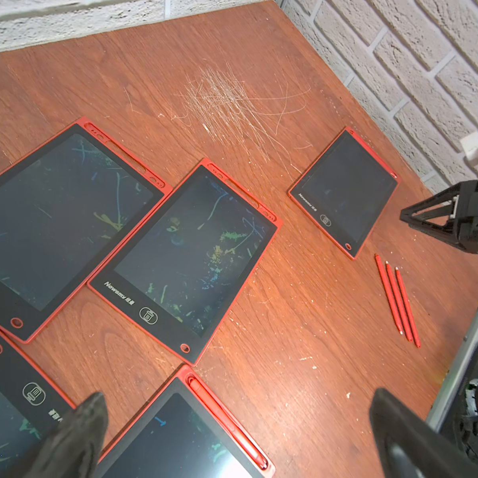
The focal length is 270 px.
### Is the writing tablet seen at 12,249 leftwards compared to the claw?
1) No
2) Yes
2)

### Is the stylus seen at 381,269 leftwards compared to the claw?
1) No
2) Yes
1)

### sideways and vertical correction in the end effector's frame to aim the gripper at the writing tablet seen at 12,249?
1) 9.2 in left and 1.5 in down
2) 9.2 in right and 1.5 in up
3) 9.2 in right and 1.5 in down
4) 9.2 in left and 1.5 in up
1)

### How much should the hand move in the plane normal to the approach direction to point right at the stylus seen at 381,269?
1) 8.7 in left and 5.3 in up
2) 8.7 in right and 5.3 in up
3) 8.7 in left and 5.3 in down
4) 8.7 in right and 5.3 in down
4)

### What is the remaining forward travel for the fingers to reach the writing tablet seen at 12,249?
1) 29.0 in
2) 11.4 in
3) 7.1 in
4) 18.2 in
3)

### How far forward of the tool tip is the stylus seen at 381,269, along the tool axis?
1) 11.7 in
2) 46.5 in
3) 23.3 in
1)

